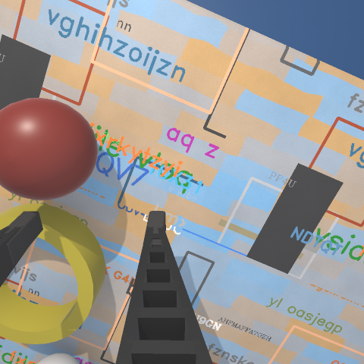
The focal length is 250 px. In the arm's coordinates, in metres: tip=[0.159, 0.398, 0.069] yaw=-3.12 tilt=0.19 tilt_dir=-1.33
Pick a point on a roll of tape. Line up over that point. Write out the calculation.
Roll of tape: pixel (30, 315)
Spot straight below the gripper: (113, 200)
Gap right in the picture ~ -0.066 m
Gap up in the picture ~ -0.089 m
Picture right, in the arm's axes = (cos(yaw), sin(yaw)) = (cos(-3.12), sin(-3.12)) = (-1.000, -0.022)
Picture up, in the arm's axes = (-sin(yaw), cos(yaw)) = (0.022, -1.000)
Move = gap right * picture right + gap up * picture up = -0.066 * (-1.000, -0.022) + (-0.089) * (0.022, -1.000) = (0.064, 0.090) m
Goal = tip + move = (0.159, 0.398) + (0.064, 0.090) = (0.223, 0.488) m
Distance to move = sqrt(0.064**2 + 0.090**2) = 0.110 m
Lined up already (within 0.02 m)? 0.110 >= 0.02, so no
